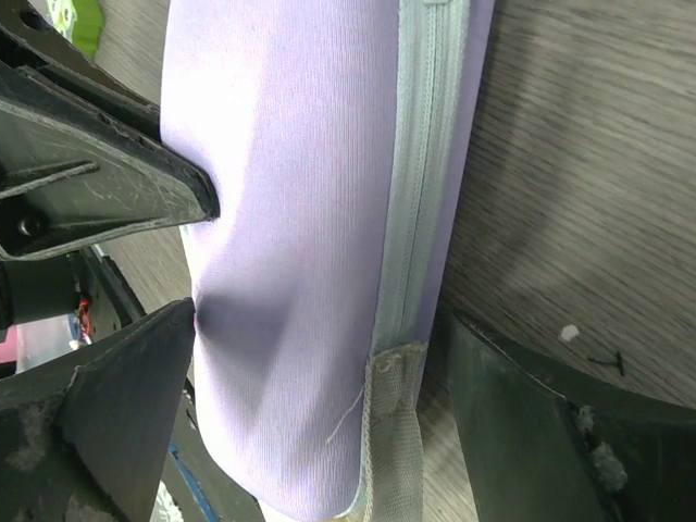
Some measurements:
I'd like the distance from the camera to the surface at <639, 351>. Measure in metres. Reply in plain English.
The scene depth at the surface at <639, 351> is 0.117 metres.
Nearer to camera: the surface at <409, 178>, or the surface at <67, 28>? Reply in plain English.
Between the surface at <409, 178> and the surface at <67, 28>, the one closer to the camera is the surface at <409, 178>.
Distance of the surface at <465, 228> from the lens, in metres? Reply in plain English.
The surface at <465, 228> is at a depth of 0.146 metres.
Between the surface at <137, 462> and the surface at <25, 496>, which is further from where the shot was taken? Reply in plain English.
Looking at the surface at <25, 496> and the surface at <137, 462>, the one further back is the surface at <137, 462>.
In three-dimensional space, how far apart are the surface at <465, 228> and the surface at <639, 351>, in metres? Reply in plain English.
The distance separating the surface at <465, 228> and the surface at <639, 351> is roughly 0.055 metres.
